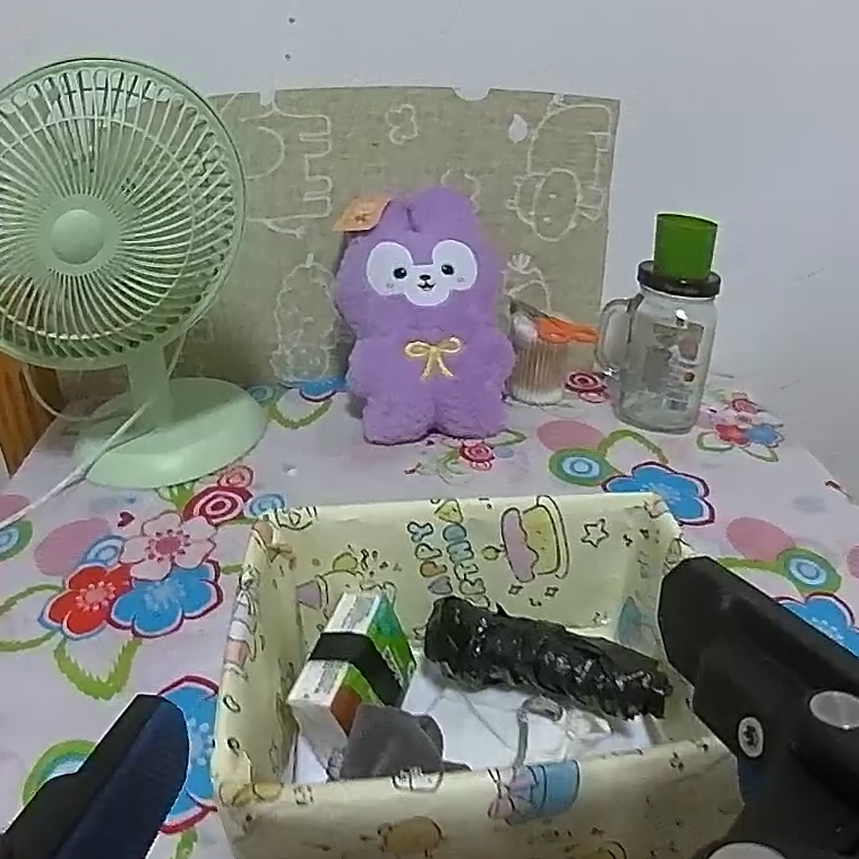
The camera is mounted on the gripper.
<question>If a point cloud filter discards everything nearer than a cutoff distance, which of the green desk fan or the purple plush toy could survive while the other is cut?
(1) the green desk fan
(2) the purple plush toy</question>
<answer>2</answer>
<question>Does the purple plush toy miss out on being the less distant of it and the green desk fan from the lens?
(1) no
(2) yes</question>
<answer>2</answer>
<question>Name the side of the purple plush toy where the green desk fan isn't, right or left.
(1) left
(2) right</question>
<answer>2</answer>
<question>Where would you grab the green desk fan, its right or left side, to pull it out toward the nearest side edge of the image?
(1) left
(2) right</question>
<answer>1</answer>
